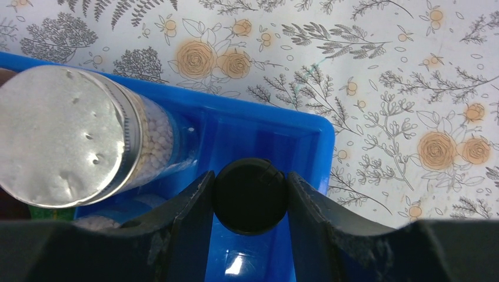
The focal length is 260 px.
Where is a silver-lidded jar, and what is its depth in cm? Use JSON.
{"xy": [83, 150], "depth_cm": 9.7}
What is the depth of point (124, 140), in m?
0.099
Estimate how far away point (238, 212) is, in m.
0.132
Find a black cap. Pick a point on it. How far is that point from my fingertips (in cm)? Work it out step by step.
Where the fingertips would meet: pixel (250, 175), depth ≈ 14.9 cm
Black cap: pixel (250, 189), depth ≈ 13.2 cm
Forward = object depth - fingertip depth = 13.2 - 14.9 = -1.7 cm
Right of the fingertips ≈ 0.0 cm
Down from the fingertips ≈ 0.5 cm
Distance = √(forward² + right² + down²) = √((-1.7)² + 0.0² + 0.5²) = 1.8 cm
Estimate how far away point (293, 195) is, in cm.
11.4
